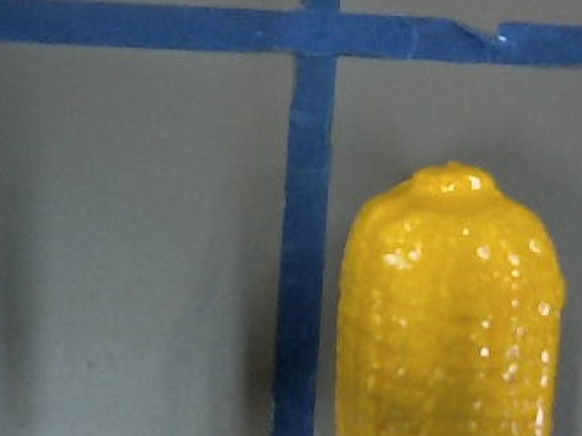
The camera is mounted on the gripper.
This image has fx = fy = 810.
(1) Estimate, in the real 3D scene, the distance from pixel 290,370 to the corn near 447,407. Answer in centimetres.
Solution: Roughly 4.6 centimetres.
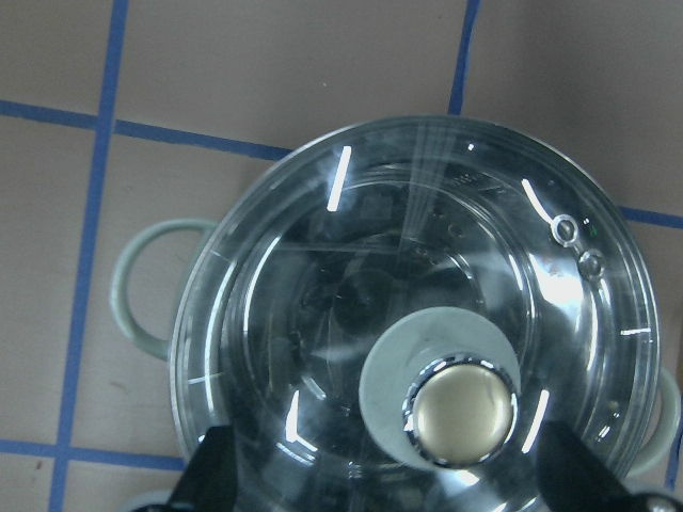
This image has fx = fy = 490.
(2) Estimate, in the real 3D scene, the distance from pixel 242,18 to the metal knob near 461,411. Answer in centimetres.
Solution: Roughly 30.1 centimetres.
